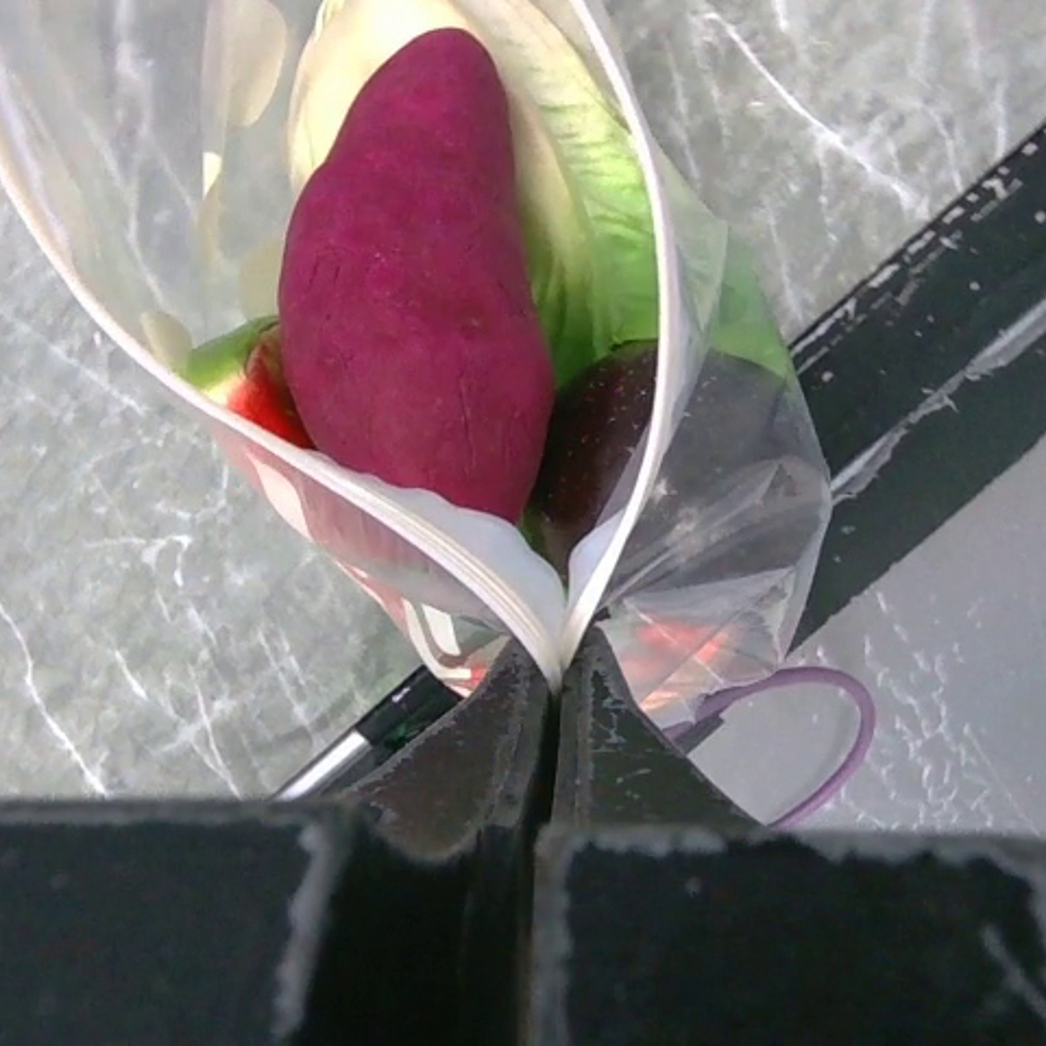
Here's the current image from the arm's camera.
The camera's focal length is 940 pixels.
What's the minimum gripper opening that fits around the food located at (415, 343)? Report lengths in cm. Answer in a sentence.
The real width of the food located at (415, 343) is roughly 4.6 centimetres.
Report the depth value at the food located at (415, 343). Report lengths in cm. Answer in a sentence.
The distance between the lens and the food located at (415, 343) is 16.3 centimetres.
